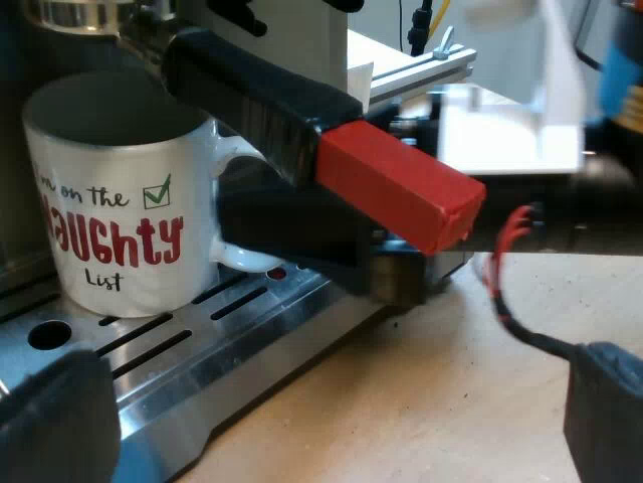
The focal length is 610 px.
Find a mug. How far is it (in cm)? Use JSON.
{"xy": [112, 201], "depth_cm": 25.3}
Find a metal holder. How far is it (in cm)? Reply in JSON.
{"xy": [302, 131], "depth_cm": 17.5}
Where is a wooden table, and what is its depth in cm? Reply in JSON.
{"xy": [423, 401], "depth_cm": 34.5}
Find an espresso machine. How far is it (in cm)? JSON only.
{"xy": [280, 51], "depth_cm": 38.1}
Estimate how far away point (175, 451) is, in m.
0.28
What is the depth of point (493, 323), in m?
0.40
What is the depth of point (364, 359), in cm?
36.5
